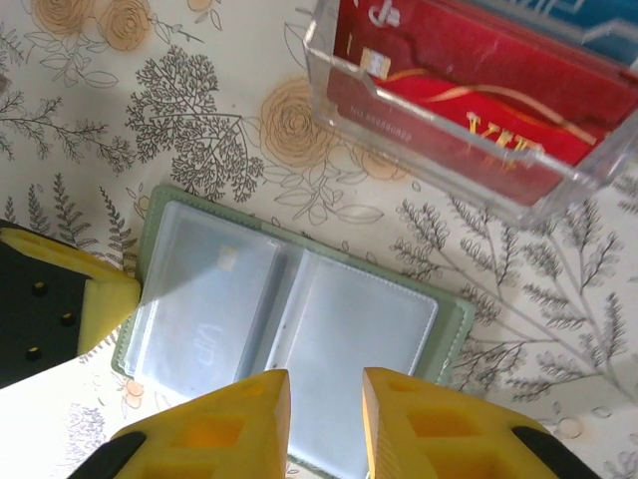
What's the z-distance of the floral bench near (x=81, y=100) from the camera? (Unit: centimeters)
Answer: ~20.3 centimeters.
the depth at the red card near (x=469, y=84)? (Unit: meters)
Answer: ~0.125 meters.
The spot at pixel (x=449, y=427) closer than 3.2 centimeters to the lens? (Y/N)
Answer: N.
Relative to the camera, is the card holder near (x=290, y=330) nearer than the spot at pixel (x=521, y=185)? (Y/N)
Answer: N.
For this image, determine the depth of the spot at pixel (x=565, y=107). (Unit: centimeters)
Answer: ~11.5 centimeters.
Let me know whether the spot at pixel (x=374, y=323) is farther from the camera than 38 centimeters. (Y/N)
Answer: N.
